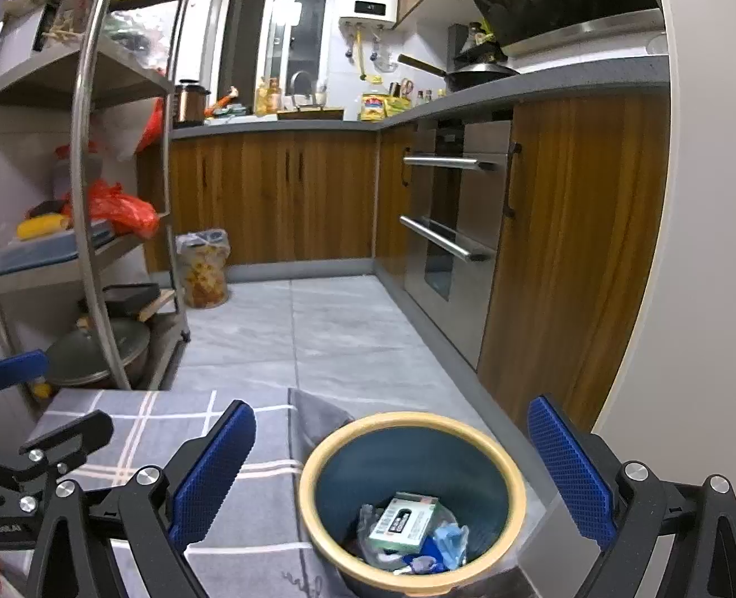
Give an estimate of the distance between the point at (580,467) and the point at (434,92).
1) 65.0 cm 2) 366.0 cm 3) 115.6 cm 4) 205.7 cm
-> 4) 205.7 cm
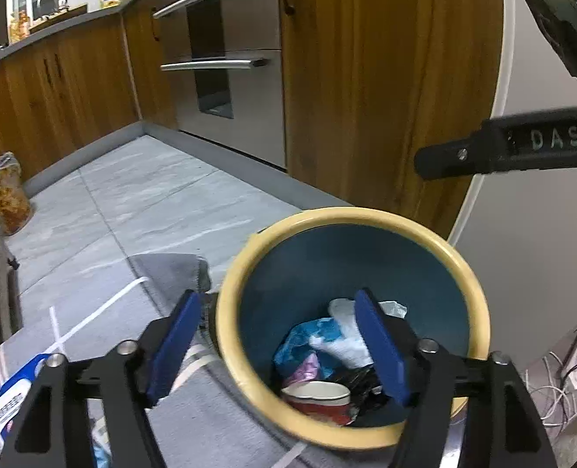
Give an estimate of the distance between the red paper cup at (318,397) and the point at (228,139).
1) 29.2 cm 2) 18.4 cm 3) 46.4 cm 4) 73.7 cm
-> 4) 73.7 cm
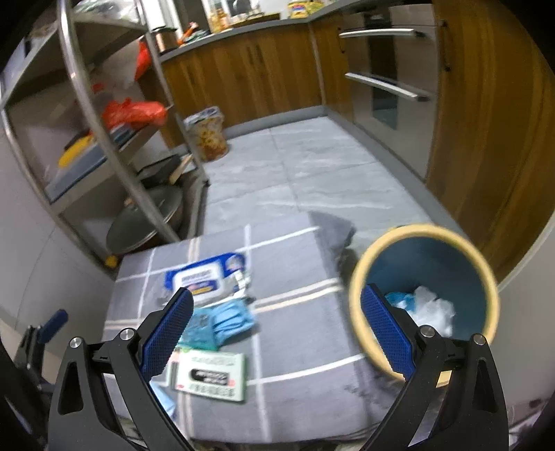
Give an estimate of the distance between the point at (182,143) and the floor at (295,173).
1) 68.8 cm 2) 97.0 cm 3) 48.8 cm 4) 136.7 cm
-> 2) 97.0 cm
